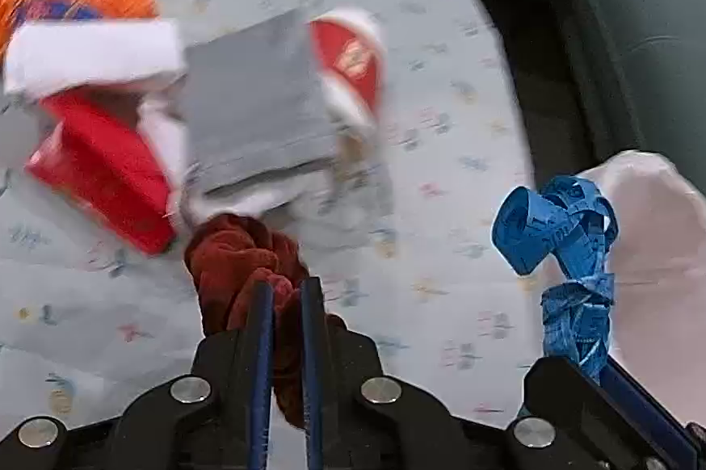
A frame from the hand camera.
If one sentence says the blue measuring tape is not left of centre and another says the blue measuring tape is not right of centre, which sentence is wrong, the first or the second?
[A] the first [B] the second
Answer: B
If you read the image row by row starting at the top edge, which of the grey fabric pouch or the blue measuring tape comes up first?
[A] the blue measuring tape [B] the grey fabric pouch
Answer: B
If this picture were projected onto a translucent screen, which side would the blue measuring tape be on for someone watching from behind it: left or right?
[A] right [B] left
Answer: B
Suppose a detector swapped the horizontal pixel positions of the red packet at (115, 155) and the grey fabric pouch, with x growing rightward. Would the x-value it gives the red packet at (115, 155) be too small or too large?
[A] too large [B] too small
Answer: A
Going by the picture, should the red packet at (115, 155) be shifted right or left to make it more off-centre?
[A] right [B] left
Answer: B
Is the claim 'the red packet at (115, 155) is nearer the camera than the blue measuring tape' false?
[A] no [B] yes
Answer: B
